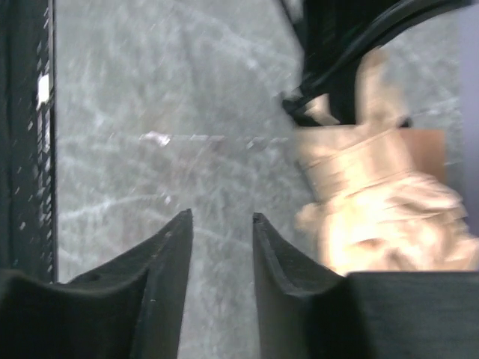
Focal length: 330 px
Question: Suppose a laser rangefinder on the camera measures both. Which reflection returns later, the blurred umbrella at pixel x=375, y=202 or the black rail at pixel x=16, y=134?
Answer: the black rail

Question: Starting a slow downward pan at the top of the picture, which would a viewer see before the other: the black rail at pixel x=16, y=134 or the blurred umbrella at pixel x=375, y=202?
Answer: the black rail

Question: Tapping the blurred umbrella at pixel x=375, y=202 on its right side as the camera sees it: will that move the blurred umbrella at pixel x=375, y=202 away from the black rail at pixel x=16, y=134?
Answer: no

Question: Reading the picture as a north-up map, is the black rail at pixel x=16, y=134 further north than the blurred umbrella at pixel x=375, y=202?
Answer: yes

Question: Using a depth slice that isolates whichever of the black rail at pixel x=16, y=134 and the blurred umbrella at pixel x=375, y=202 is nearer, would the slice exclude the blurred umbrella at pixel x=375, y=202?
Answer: no

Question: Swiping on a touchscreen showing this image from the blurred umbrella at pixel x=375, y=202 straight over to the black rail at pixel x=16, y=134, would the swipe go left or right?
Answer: left

